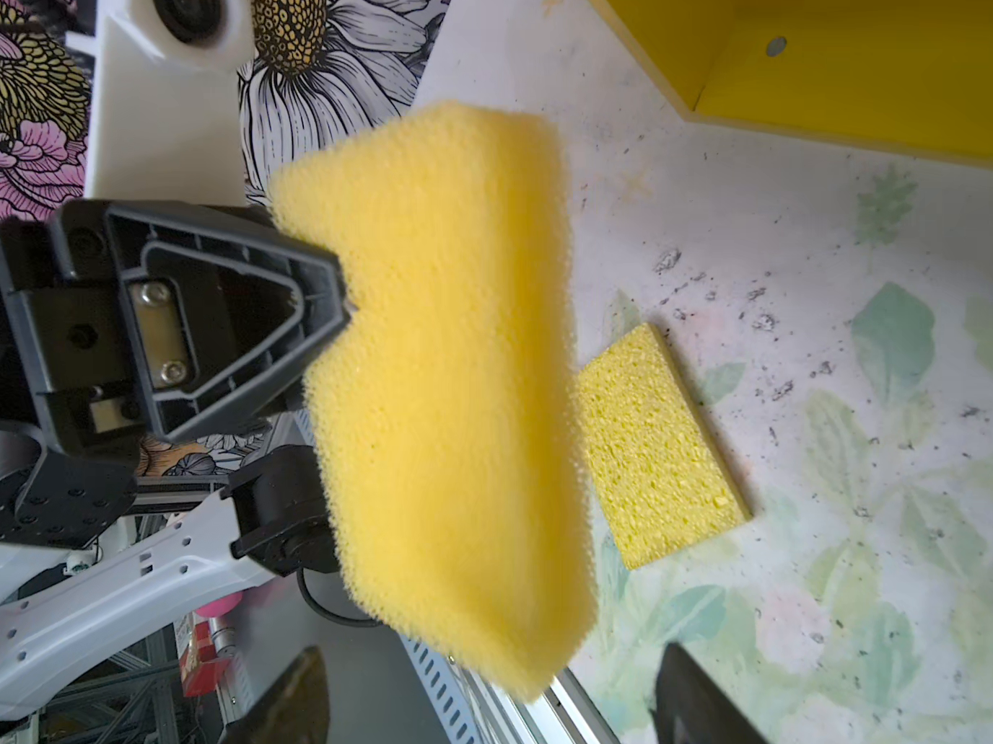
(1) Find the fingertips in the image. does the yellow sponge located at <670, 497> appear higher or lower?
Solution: Higher
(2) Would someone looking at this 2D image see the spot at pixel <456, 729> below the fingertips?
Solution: Yes
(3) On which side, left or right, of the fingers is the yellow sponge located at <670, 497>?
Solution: Right
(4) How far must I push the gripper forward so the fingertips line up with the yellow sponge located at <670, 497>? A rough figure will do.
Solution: 6 in
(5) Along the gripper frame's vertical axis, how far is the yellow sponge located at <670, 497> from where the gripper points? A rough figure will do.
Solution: Down: 3 in
